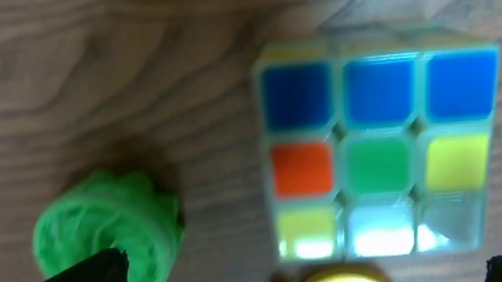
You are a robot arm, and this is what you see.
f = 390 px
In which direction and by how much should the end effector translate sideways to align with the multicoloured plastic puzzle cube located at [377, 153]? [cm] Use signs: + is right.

1.7

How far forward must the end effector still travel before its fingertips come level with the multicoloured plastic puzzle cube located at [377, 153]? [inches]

0.4

